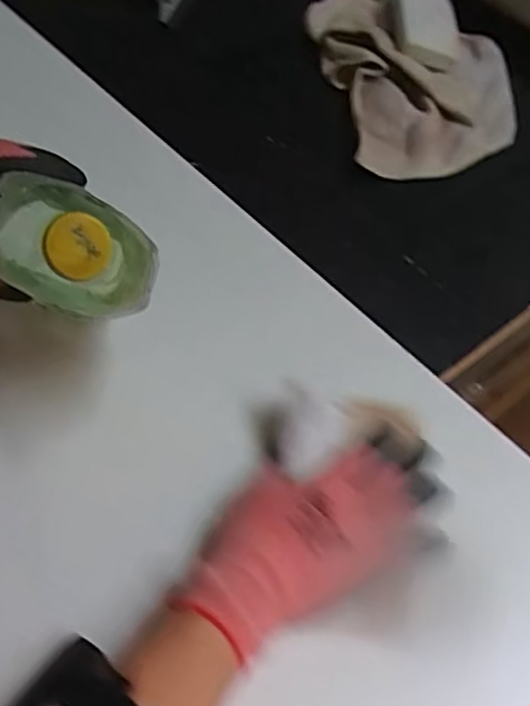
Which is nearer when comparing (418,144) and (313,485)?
(313,485)

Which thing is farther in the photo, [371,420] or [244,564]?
[371,420]

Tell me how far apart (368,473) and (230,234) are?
0.259 meters

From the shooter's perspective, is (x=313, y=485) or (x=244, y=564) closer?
(x=244, y=564)

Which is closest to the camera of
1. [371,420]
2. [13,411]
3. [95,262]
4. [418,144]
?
[95,262]

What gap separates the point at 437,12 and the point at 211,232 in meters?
0.376

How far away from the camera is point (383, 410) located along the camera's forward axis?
47.1 cm

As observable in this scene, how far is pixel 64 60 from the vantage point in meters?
0.689

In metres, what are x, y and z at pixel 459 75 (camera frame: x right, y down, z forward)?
(0.200, -0.286, 0.716)

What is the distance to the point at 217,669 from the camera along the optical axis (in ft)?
1.088

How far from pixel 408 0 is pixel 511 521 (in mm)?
587

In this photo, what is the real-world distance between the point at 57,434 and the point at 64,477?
0.117 feet

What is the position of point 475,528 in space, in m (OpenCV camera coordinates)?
(0.138, 0.115, 0.440)

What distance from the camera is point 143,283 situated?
1.226 feet

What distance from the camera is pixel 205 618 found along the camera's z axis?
34.4cm

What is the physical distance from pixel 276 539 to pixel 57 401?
0.224 meters

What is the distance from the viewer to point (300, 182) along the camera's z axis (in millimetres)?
656

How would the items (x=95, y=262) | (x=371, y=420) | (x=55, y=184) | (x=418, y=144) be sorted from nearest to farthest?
(x=95, y=262) → (x=55, y=184) → (x=371, y=420) → (x=418, y=144)

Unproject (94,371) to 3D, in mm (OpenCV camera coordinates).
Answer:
(-134, 15, 524)

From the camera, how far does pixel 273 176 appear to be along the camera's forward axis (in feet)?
2.226

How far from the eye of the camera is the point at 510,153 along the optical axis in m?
0.650

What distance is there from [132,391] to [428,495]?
0.234 m

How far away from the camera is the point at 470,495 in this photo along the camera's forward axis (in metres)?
0.453
